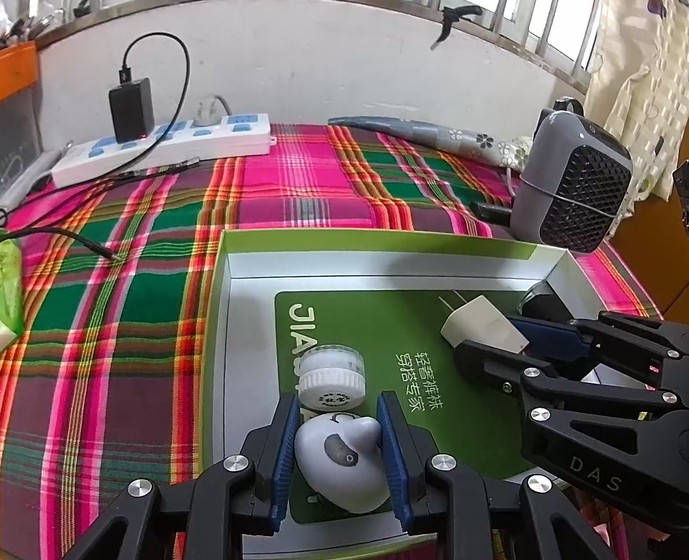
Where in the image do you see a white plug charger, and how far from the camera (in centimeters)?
[483, 327], 15.4 centimeters

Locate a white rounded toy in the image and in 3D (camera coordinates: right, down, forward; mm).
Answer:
(336, 460), at (-2, 57, 90)

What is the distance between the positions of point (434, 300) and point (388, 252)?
40 millimetres

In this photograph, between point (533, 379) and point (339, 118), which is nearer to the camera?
point (533, 379)

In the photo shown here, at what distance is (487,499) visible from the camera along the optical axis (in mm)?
60

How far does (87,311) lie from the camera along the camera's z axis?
146 mm

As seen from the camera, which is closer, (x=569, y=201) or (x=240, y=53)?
(x=569, y=201)

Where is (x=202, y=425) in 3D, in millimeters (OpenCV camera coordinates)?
(-45, 45, 88)

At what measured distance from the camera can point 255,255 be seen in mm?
168

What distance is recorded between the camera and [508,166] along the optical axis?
1.231ft

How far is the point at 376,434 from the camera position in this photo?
0.314 feet

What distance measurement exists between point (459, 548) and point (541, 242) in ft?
0.858

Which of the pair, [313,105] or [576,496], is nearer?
[576,496]

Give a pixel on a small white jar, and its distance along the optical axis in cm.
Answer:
(331,376), 11.6 cm

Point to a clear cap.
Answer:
[540, 300]

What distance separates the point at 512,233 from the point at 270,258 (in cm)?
21.3

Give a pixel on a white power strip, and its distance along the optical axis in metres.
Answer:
(164, 146), 0.265 metres

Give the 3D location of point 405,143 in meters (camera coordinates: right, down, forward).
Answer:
(0.081, -0.182, 0.395)

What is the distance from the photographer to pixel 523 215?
24.2 centimetres

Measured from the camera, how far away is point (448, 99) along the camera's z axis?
1.723 ft

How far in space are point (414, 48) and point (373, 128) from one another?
222 mm

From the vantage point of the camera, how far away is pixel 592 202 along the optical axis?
0.212 m

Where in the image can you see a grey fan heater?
(572, 188)
